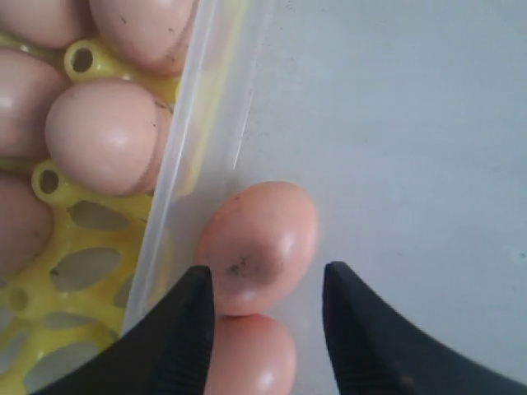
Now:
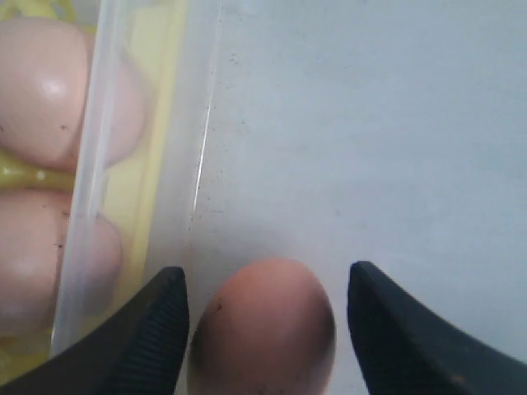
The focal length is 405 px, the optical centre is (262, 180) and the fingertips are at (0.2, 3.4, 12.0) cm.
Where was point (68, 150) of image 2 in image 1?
[170, 51]
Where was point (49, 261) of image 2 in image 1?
[146, 136]
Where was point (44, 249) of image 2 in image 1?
[143, 125]
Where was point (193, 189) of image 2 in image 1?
[244, 113]
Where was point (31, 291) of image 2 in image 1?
[130, 157]
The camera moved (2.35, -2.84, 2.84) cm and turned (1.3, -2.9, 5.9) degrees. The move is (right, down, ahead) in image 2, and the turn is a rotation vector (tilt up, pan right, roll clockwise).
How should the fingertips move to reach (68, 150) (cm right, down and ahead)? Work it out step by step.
In image 1: (170, 51)
Lens distortion: small
With the camera's turn undone = (170, 51) rotated by (-1.3, 2.9, -5.9) degrees = (180, 71)
Disparity in x = 180 - 68 = 112 px
Pixels from centre = 180 - 262 = -82 px
Depth = (focal length * move right - pixels from centre * move ahead) / disparity = (405 * 2.35 - (-82) * 2.84) / 112 = (951.75 - (-232.88)) / 112 = 1184.63 / 112 = 10.6 cm
Right of the camera = (x - centre x) * depth / focal length = (68 - 262) * 10.6 / 405 = -5.1 cm
Down from the camera = (y - centre y) * depth / focal length = (150 - 180) * 10.6 / 405 = -0.8 cm
From the fingertips = (right, down, depth) - fingertips = (-5.1, -0.8, 10.6) - (0.2, 3.4, 12.0) = (-5.3, -4.2, -1.4) cm
If I closed now, would that point be between the fingertips? no
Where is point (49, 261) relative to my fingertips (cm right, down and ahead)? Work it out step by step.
In image 1: (146, 136)
Lens distortion: small
With the camera's turn undone = (146, 136) rotated by (-1.3, 2.9, -5.9) degrees = (165, 157)
Disparity in x = 165 - 49 = 116 px
Pixels from centre = 165 - 262 = -97 px
Depth = (focal length * move right - pixels from centre * move ahead) / disparity = (405 * 2.35 - (-97) * 2.84) / 116 = (951.75 - (-275.48)) / 116 = 1227.23 / 116 = 10.6 cm
Right of the camera = (x - centre x) * depth / focal length = (49 - 262) * 10.6 / 405 = -5.6 cm
Down from the camera = (y - centre y) * depth / focal length = (261 - 180) * 10.6 / 405 = 2.1 cm
From the fingertips = (right, down, depth) - fingertips = (-5.6, 2.1, 10.6) - (0.2, 3.4, 12.0) = (-5.8, -1.3, -1.4) cm
If I closed now, would that point be between the fingertips? no
